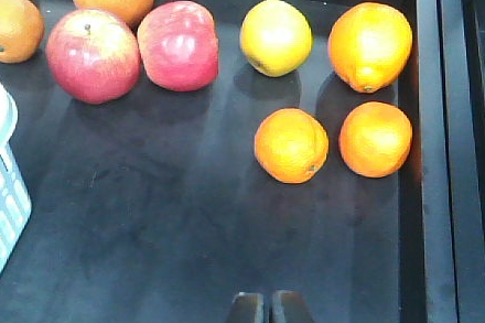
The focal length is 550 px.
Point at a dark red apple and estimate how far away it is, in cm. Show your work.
Location: (176, 38)
Opposite edges: (178, 1), (178, 90)
Size in pixels = 90 − 1 = 89 px
Physical size ≈ 9.2 cm
Depth = focal length × physical size / size in pixels = 550 × 9.2 / 89 = 56.9 cm
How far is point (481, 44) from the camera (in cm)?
65.8
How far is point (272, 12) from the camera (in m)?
0.60
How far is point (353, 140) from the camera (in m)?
0.55
